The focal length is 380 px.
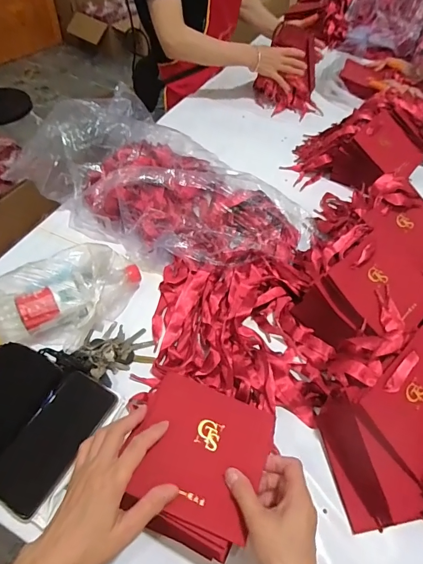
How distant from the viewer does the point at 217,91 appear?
3.416ft

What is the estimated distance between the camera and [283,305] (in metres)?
0.62

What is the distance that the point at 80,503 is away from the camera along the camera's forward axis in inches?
13.63

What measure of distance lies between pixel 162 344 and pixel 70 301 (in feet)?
0.50

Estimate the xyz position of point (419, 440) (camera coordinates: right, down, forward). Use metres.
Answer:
(0.245, 0.187, 0.446)

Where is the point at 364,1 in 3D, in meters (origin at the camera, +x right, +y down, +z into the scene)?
(0.495, -0.906, 1.228)

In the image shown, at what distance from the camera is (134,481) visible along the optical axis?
376 millimetres

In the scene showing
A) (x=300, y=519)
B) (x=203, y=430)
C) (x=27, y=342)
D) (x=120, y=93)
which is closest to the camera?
(x=300, y=519)

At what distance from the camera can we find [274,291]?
0.63 metres

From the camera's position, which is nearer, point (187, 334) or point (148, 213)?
point (187, 334)

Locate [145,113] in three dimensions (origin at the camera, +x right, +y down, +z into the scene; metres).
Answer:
(-0.140, -0.357, 0.802)

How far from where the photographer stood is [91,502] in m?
0.34

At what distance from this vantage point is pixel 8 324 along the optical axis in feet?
1.82

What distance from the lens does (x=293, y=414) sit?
531 mm

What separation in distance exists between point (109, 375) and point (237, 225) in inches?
13.15

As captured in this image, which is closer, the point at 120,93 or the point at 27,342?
the point at 27,342

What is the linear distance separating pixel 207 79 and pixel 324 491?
105.0 cm

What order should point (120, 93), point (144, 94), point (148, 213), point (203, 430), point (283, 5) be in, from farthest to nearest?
1. point (283, 5)
2. point (144, 94)
3. point (120, 93)
4. point (148, 213)
5. point (203, 430)

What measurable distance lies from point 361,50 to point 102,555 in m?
1.43

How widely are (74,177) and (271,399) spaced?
1.658ft

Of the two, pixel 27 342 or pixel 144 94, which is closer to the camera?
pixel 27 342

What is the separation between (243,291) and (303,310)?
0.10m

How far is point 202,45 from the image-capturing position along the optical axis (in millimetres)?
922
